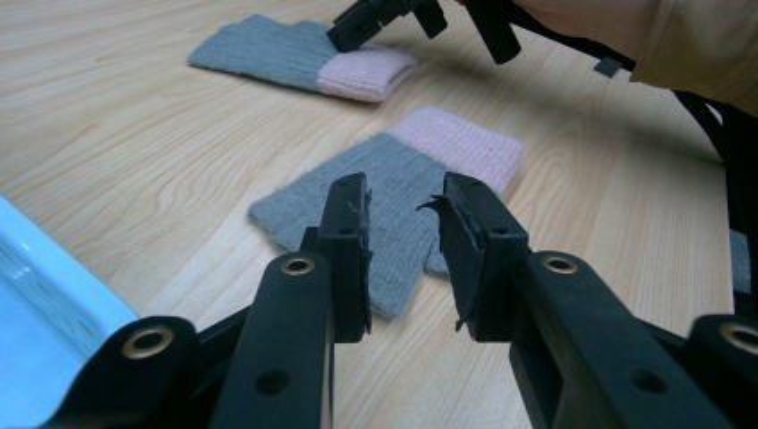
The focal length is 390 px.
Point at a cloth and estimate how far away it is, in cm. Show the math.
Location: (285, 54)
Edges: (215, 35), (407, 77)
Apparent span = sqrt((407 - 215)^2 + (77 - 35)^2) = 197 px
True span: about 15.2 cm
Depth = focal length * true span / apparent span = 390 * 15.2 / 197 = 30.1 cm
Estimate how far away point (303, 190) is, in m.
0.206
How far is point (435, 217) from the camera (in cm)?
20.7
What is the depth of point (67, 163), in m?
0.198
